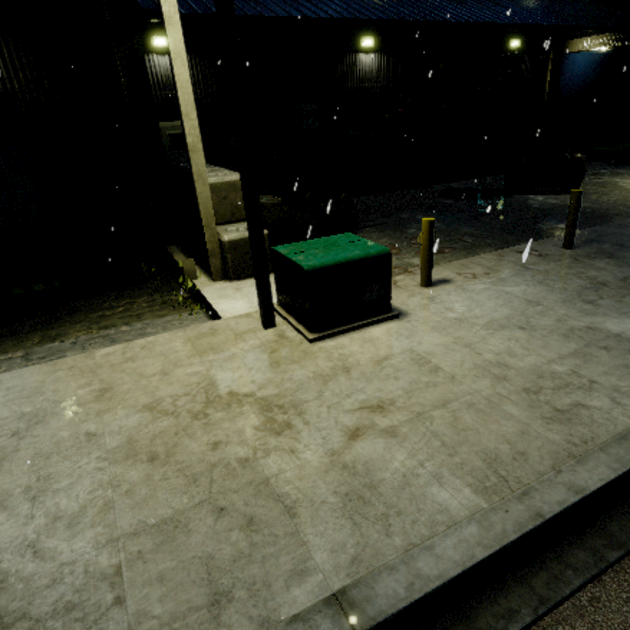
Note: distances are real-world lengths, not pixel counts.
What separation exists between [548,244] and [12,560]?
1023cm

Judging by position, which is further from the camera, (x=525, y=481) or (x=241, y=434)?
(x=241, y=434)

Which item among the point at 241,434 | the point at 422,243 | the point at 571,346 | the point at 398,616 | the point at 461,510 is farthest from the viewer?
the point at 422,243

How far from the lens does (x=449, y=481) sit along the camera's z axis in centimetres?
386

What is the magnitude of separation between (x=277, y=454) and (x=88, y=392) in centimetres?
277

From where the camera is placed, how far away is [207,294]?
922 centimetres

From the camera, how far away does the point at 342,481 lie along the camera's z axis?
157 inches

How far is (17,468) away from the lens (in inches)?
180

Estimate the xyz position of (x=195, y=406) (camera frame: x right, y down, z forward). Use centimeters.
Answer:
(-133, 105, 526)

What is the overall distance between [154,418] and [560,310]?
19.2 ft

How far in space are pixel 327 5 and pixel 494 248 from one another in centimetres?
1133

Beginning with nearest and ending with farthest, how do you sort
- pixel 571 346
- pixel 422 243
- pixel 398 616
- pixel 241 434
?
1. pixel 398 616
2. pixel 241 434
3. pixel 571 346
4. pixel 422 243

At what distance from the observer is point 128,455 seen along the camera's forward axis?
4586 mm

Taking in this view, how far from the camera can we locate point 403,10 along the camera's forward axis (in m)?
16.9

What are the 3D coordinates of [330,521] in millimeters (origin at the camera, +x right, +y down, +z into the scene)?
(134, 1652, 3602)

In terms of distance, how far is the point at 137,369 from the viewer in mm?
6174

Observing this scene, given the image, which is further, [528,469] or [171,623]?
[528,469]

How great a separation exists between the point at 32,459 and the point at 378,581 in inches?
142

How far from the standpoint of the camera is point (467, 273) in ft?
28.0

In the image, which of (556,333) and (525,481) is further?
(556,333)

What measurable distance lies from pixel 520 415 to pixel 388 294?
2813mm

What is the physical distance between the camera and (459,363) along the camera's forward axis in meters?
5.60

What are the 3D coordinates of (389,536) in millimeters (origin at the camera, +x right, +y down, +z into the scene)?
(577, 1693, 3420)
